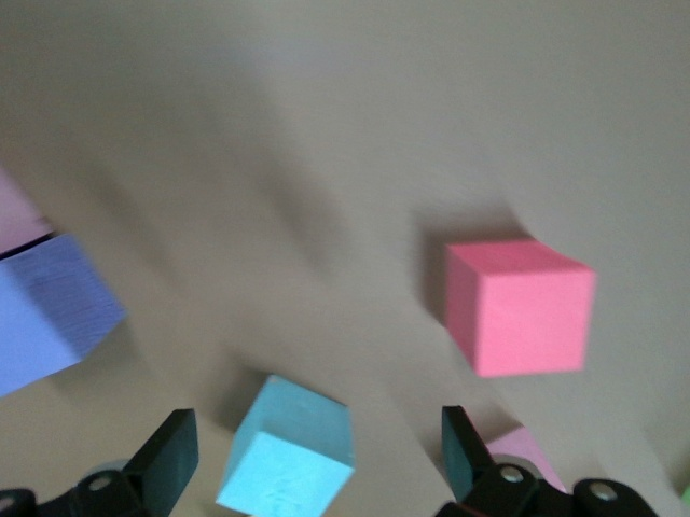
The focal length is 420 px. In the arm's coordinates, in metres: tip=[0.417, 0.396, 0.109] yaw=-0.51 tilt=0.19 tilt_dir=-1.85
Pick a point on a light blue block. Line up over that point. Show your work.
Light blue block: pixel (289, 458)
Spot straight below the gripper: (320, 299)
Error right in the image ≈ -0.021 m
Error up in the image ≈ -0.076 m
Image right, in the arm's axes = (cos(yaw), sin(yaw)) = (cos(-0.51), sin(-0.51)) = (0.873, -0.488)
Image up, in the arm's axes = (-sin(yaw), cos(yaw)) = (0.488, 0.873)
Move = error right × image right + error up × image up = -0.021 × (0.873, -0.488) + (-0.076) × (0.488, 0.873) = (-0.055, -0.056) m
Target = tip + move = (0.417, 0.396) + (-0.055, -0.056) = (0.362, 0.340) m
Distance to move = √((-0.055)² + (-0.056)²) = 0.078 m
Lined up already (within 0.02 m)? 0.078 ≥ 0.02, so no
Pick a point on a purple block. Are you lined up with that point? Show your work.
Purple block: pixel (49, 312)
Spot straight below the gripper: (320, 299)
Error right in the image ≈ -0.136 m
Error up in the image ≈ 0.020 m, ignoring height (the point only appears below the landing spot because of the viewpoint)
Image right, in the arm's axes = (cos(yaw), sin(yaw)) = (cos(-0.51), sin(-0.51)) = (0.873, -0.488)
Image up, in the arm's axes = (-sin(yaw), cos(yaw)) = (0.488, 0.873)
Move = error right × image right + error up × image up = -0.136 × (0.873, -0.488) + 0.020 × (0.488, 0.873) = (-0.109, 0.084) m
Target = tip + move = (0.417, 0.396) + (-0.109, 0.084) = (0.308, 0.480) m
Distance to move = √((-0.109)² + 0.084²) = 0.138 m
Lined up (within 0.02 m)? 0.138 ≥ 0.02, so no
